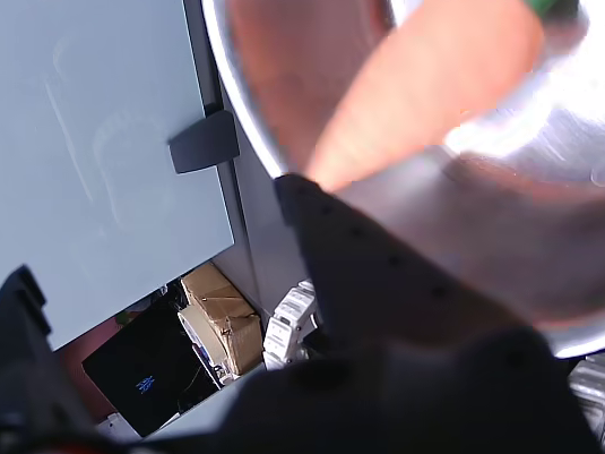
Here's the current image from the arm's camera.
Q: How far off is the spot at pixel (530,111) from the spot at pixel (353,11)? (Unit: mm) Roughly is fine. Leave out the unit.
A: 103
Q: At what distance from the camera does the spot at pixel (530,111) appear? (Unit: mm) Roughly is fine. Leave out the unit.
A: 206
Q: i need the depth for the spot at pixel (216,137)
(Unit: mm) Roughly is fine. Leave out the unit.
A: 482
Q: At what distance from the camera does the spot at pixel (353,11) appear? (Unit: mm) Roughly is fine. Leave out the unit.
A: 233
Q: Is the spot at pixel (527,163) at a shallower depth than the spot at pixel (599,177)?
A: no
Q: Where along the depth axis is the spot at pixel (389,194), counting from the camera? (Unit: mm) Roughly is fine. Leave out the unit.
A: 238
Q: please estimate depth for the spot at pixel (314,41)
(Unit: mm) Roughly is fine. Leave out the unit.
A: 232
